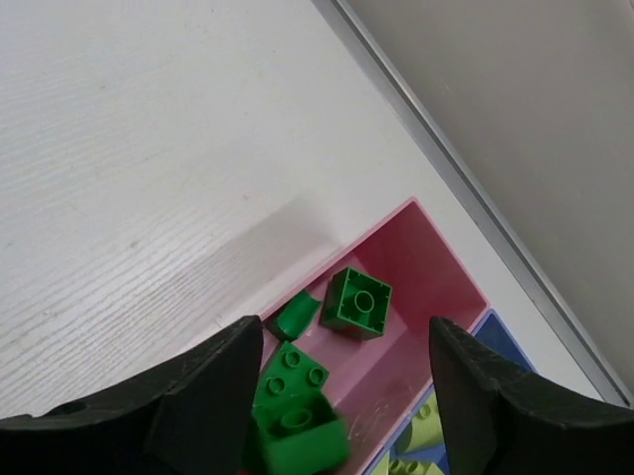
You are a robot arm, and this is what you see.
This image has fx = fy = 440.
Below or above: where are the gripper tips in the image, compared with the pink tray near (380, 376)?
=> Above.
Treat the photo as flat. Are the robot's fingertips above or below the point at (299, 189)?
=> Below.
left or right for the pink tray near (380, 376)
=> Right.
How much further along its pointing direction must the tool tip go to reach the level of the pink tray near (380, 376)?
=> 3.3 centimeters.
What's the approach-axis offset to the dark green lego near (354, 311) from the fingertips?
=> 6.1 centimeters.
